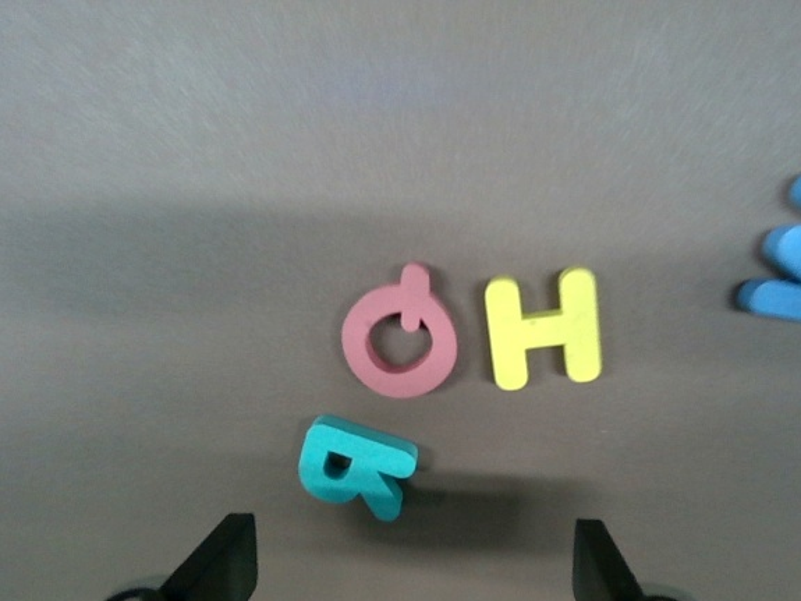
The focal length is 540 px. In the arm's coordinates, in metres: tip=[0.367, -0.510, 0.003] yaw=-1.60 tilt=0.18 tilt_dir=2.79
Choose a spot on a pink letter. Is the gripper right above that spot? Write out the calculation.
Pink letter: at (407, 299)
Where the gripper would land: (419, 527)
Gap right in the image ≈ 0.001 m
Gap up in the image ≈ 0.076 m
Image right, in the arm's axes = (cos(yaw), sin(yaw)) = (cos(-1.60), sin(-1.60)) = (-0.029, -1.000)
Image up, in the arm's axes = (-sin(yaw), cos(yaw)) = (1.000, -0.029)
Move = gap right × image right + gap up × image up = 0.001 × (-0.029, -1.000) + 0.076 × (1.000, -0.029) = (0.076, -0.003) m
New position = tip + move = (0.367, -0.510) + (0.076, -0.003) = (0.443, -0.513) m
Distance to move = √(0.076² + (-0.003)²) = 0.076 m
Lined up (within 0.02 m)? 0.076 ≥ 0.02, so no
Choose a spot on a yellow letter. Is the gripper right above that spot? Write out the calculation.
Yellow letter: at (571, 326)
Where the gripper would land: (419, 527)
Gap right in the image ≈ 0.044 m
Gap up in the image ≈ 0.068 m
Image right, in the arm's axes = (cos(yaw), sin(yaw)) = (cos(-1.60), sin(-1.60)) = (-0.029, -1.000)
Image up, in the arm's axes = (-sin(yaw), cos(yaw)) = (1.000, -0.029)
Move = gap right × image right + gap up × image up = 0.044 × (-0.029, -1.000) + 0.068 × (1.000, -0.029) = (0.067, -0.046) m
New position = tip + move = (0.367, -0.510) + (0.067, -0.046) = (0.434, -0.556) m
Distance to move = √(0.067² + (-0.046)²) = 0.081 m
Lined up (within 0.02 m)? 0.081 ≥ 0.02, so no
